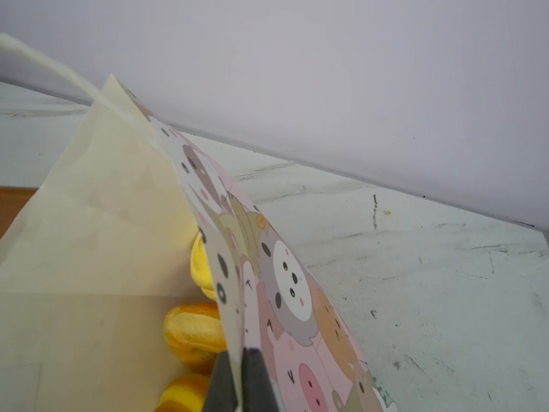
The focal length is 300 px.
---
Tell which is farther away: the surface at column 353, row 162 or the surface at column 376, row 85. The surface at column 353, row 162 is the farther one.
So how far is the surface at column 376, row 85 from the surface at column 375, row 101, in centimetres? That's roughly 2.4 centimetres.
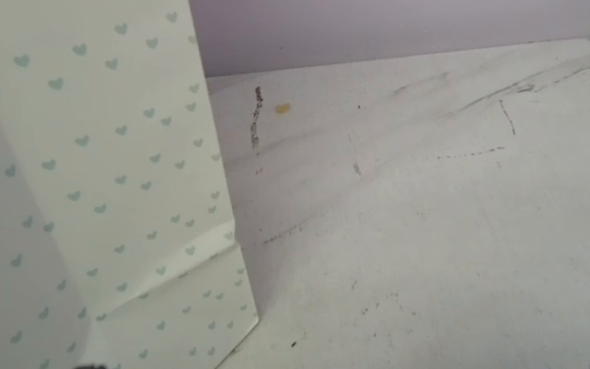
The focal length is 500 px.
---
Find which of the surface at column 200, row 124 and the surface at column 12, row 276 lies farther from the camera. The surface at column 200, row 124.
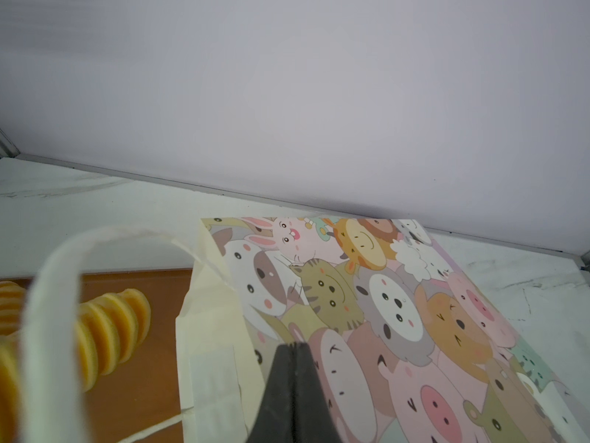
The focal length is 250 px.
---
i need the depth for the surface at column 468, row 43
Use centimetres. It's roughly 26.4 centimetres from the lens.
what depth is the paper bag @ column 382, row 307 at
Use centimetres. About 22.5 centimetres.
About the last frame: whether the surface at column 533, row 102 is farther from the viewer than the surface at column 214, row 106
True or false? False.
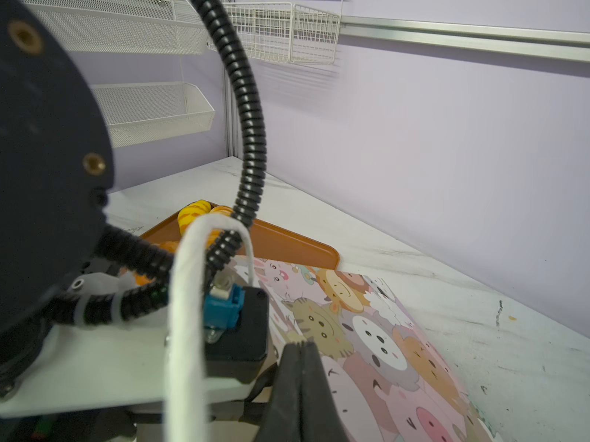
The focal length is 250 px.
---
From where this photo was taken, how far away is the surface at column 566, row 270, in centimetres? About 43.3 centimetres from the camera.
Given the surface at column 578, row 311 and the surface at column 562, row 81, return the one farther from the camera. The surface at column 578, row 311 is the farther one.
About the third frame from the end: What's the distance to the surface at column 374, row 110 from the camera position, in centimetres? Approximately 34.8 centimetres.
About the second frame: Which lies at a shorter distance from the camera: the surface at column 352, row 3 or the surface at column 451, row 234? The surface at column 451, row 234 is nearer.
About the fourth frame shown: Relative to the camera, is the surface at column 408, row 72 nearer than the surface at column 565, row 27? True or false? False.
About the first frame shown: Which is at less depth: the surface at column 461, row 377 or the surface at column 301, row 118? The surface at column 461, row 377 is closer.
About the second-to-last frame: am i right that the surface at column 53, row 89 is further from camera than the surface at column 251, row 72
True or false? True.
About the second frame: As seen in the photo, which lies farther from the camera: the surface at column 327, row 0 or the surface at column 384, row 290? The surface at column 327, row 0 is the more distant one.
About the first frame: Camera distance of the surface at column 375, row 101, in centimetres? Depth: 46.4 centimetres.
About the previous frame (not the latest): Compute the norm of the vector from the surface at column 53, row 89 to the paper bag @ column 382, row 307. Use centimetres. Somewhere around 60.6 centimetres.
